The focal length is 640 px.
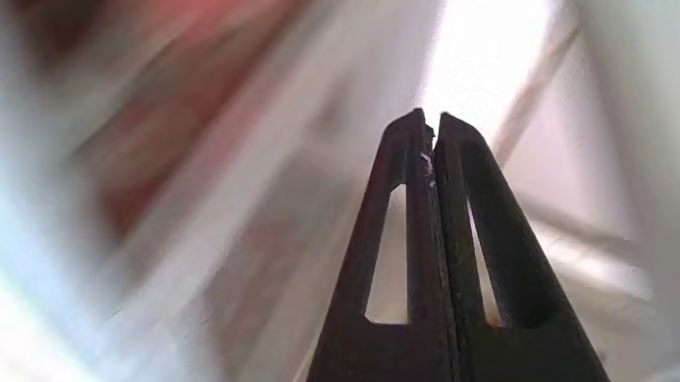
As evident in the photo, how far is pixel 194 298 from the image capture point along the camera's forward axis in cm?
40.9

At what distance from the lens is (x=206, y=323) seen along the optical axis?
1.440ft

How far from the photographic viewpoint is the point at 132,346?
354 millimetres

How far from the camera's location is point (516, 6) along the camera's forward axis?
811 millimetres

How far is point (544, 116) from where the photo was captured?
948 mm

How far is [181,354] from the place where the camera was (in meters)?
0.417

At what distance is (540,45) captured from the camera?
84.1cm

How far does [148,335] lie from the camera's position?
367 millimetres
